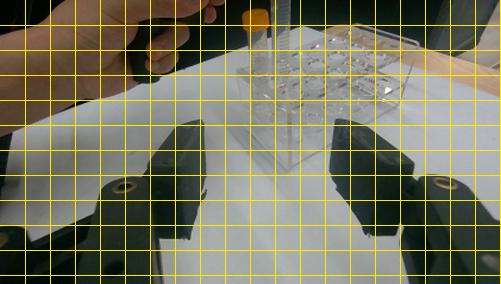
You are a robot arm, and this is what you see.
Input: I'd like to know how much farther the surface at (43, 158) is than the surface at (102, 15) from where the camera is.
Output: Approx. 124 mm
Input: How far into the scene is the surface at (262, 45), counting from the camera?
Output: Approx. 217 mm
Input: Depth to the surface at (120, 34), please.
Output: Approx. 176 mm
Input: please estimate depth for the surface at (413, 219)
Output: Approx. 70 mm
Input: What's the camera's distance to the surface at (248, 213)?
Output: Approx. 211 mm
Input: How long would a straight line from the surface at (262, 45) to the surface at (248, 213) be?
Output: Approx. 141 mm
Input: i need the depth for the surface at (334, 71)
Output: Approx. 227 mm
